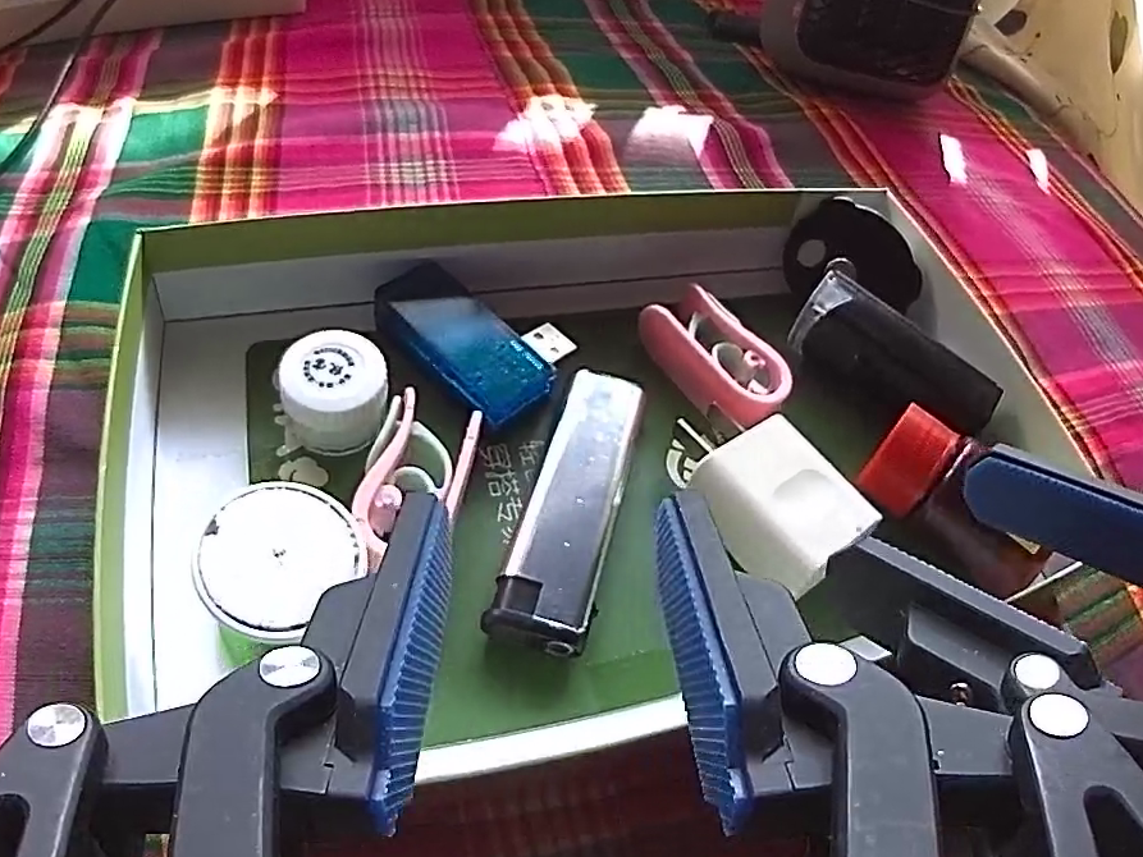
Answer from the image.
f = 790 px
If the arm adds an item to the right end of the row formed by the silver lighter and the white charger, which one does it go next to, the white charger or the silver lighter?
The white charger.
A tray lid slides in from the camera's right side. Which is hidden last: the white charger or the silver lighter?
The silver lighter.
Stitching this image onto the left end of a panorama, would the green-rimmed tray near <122, 416> sit nearer the stitch line than the far edge?
No.
